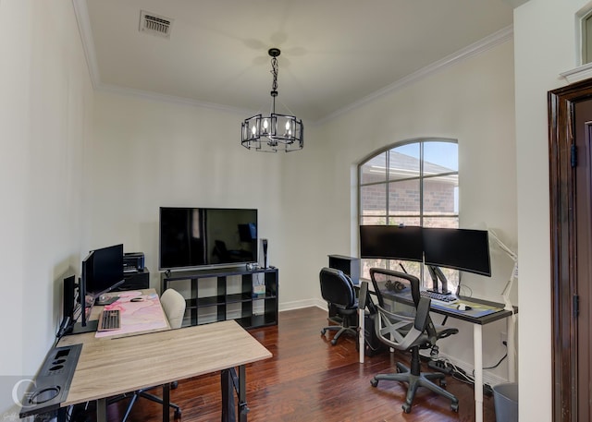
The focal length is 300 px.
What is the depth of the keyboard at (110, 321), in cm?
216.4
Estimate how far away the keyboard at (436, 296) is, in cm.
281.6
